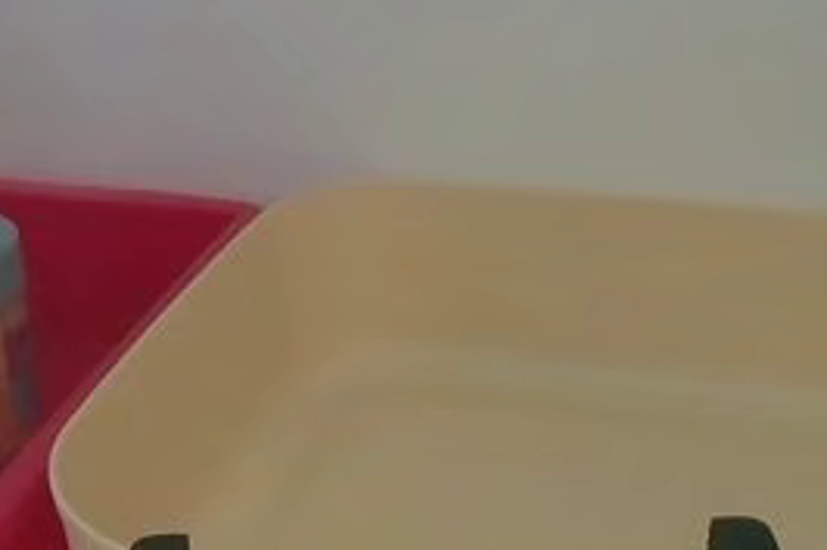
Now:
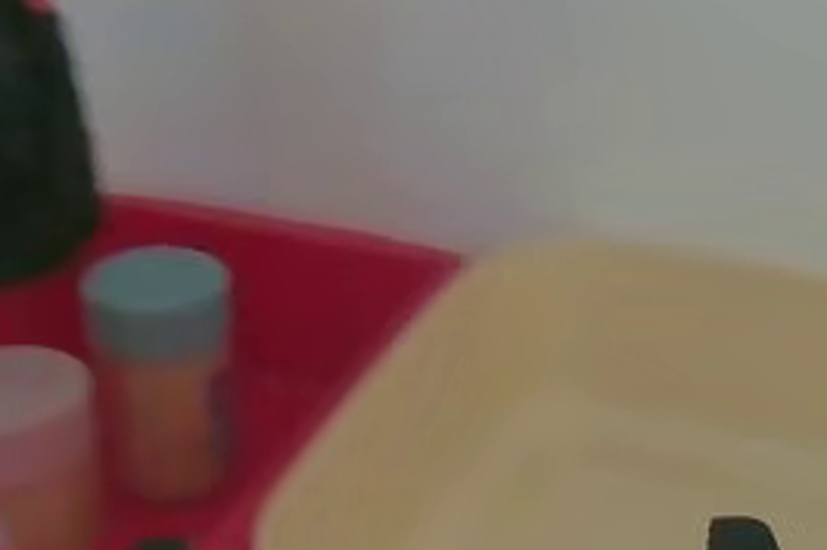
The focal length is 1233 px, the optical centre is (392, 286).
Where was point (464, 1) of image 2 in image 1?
out of view
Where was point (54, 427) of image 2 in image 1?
out of view
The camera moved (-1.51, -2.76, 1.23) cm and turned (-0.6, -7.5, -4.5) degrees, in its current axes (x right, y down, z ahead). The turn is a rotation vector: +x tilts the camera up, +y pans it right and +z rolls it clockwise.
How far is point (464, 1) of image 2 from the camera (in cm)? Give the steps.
In image 1: out of view, so can't triangulate
Estimated depth ≈ 46.5 cm
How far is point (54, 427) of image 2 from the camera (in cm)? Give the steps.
In image 1: out of view, so can't triangulate
Estimated depth ≈ 35.0 cm
